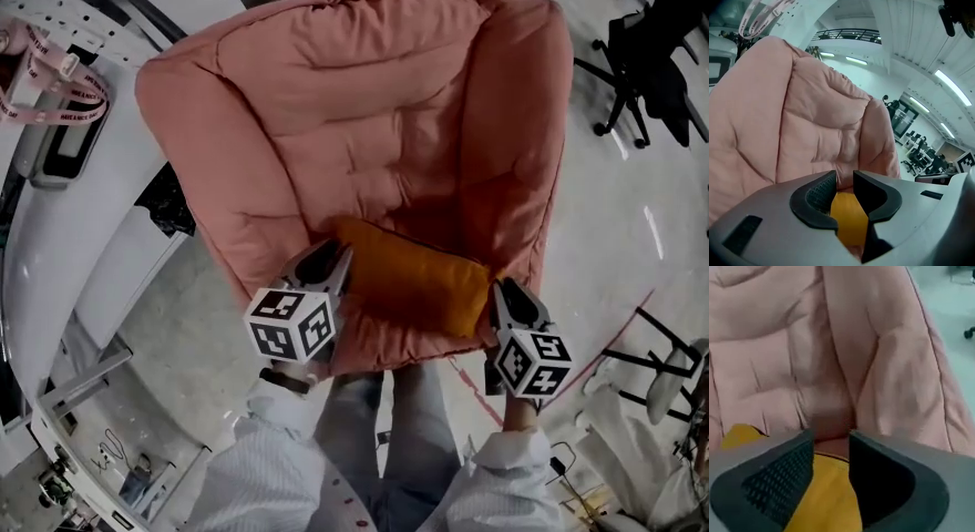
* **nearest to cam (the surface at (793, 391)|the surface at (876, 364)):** the surface at (876, 364)
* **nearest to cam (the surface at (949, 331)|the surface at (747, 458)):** the surface at (747, 458)
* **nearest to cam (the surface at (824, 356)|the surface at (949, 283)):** the surface at (824, 356)
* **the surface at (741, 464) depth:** 7.1 cm
